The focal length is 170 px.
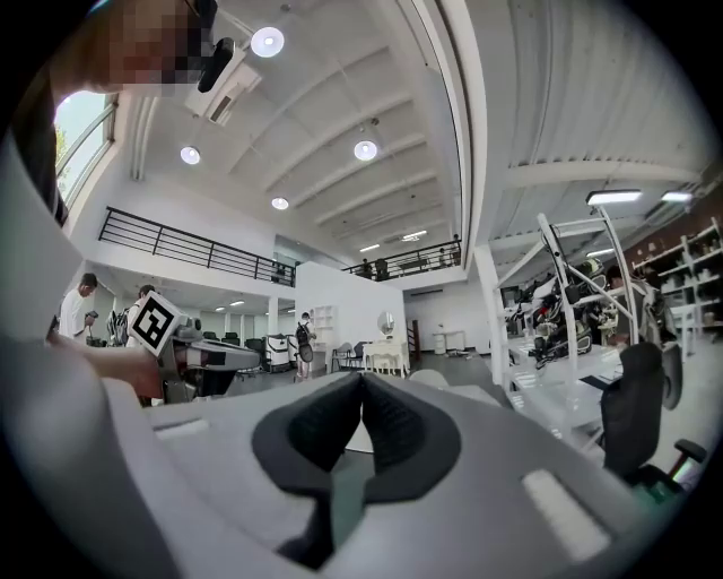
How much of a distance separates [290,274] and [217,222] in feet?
10.99

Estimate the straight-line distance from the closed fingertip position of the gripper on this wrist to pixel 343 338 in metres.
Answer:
5.10

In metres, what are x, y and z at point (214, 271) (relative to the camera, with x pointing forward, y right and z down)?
(3.961, -4.240, -0.471)

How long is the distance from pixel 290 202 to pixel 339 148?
10.514 ft

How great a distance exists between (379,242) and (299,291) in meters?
5.57

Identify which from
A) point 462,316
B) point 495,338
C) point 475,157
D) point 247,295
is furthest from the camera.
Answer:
point 462,316

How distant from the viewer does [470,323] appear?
564.8 cm

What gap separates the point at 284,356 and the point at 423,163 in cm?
799.4

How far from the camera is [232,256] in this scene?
4619 millimetres

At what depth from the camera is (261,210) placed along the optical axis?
574.3 cm

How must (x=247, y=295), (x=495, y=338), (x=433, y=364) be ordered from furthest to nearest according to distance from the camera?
(x=247, y=295) → (x=433, y=364) → (x=495, y=338)

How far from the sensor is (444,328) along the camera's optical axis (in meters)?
6.11

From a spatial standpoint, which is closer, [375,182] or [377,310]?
[377,310]

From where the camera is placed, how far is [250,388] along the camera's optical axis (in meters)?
2.92

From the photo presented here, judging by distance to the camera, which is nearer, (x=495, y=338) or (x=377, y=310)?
(x=495, y=338)

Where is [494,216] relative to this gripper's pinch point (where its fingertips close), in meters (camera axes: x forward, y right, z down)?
(1.708, 1.765, -1.006)

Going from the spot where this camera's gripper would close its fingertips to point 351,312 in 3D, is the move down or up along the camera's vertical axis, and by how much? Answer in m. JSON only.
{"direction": "down", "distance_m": 0.673}

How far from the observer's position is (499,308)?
2377 millimetres

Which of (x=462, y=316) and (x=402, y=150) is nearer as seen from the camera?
(x=402, y=150)

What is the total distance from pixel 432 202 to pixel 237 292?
8386 mm

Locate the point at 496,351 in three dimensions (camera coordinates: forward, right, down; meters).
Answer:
(2.299, 2.250, 1.048)

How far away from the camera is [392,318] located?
439.3cm

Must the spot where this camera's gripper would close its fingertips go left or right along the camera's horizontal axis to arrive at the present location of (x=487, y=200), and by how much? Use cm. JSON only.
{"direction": "right", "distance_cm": 144.6}

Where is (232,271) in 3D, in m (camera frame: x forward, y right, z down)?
(4.567, -4.070, -0.516)

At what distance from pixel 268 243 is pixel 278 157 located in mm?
3094

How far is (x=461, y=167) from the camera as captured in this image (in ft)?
5.14

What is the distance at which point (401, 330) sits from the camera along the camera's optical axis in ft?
13.75
